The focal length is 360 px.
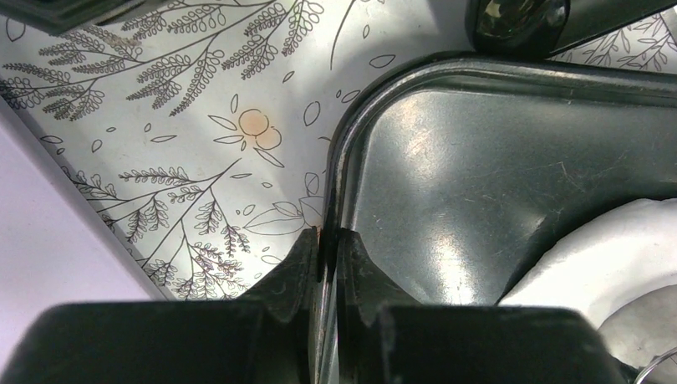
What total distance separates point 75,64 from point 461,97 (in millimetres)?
132

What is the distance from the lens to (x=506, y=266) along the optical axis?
0.584 feet

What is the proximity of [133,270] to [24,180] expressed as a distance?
0.052m

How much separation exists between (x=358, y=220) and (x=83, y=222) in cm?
10.8

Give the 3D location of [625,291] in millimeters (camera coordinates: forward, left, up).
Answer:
(184, -149, -51)

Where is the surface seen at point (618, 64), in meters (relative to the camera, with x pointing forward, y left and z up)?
(0.135, -0.106, 0.048)

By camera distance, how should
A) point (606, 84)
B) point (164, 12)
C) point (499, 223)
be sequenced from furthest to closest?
point (499, 223), point (606, 84), point (164, 12)

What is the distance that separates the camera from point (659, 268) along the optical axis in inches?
6.80

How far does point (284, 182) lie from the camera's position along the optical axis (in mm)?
145

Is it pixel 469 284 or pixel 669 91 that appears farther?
pixel 469 284

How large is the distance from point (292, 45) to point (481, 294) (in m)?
0.152

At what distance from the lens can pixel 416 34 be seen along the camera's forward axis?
0.398 feet

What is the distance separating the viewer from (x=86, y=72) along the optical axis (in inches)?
4.57

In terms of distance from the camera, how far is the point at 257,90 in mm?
125

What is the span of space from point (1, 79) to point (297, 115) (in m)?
0.096

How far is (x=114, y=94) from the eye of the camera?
120mm

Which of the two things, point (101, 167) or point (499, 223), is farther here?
point (499, 223)

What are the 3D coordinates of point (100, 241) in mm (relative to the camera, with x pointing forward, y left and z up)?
(142, 95, -20)

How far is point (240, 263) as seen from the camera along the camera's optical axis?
0.535 feet

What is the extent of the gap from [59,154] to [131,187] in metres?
0.026

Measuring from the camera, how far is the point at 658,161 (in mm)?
156

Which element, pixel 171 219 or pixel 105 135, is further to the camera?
pixel 171 219

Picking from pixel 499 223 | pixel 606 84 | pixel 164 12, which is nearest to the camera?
pixel 164 12
